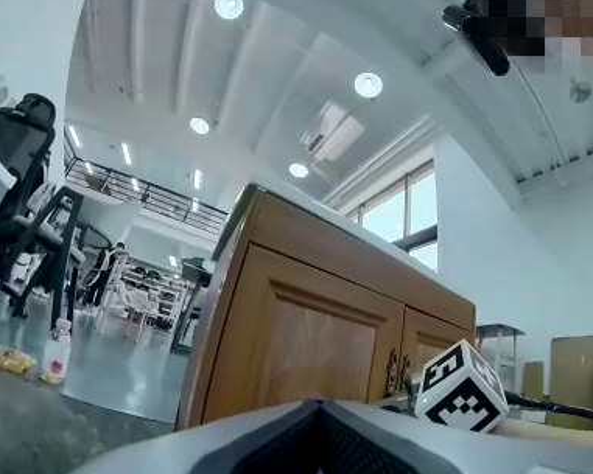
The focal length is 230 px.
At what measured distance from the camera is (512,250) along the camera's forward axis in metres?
2.221

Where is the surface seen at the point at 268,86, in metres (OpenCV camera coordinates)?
(-0.667, -3.426, 5.074)

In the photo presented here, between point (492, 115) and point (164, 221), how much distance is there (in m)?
6.754

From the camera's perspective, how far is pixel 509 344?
1.658m

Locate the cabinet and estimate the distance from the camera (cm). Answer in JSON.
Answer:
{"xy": [305, 347], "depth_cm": 27.5}

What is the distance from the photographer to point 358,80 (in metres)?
4.159

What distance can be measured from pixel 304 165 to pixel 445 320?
21.404 feet

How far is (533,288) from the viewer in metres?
1.826

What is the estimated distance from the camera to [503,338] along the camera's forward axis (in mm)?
1741

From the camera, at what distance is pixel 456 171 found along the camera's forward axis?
3.540m

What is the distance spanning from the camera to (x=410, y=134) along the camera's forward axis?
15.227ft

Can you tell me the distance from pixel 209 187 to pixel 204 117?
189.1cm

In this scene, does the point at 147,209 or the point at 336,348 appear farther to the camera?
the point at 147,209

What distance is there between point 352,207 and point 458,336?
6368mm

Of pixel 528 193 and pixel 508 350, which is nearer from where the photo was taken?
pixel 508 350

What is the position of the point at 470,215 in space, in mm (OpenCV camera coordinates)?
(2549, -424, 2991)

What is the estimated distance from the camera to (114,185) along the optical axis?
5.511 meters

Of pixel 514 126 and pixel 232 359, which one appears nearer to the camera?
pixel 232 359
